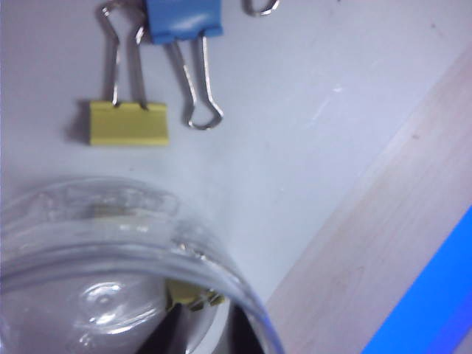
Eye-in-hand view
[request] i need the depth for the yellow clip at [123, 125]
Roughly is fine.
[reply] ~12 cm.
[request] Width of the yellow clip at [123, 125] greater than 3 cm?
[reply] No.
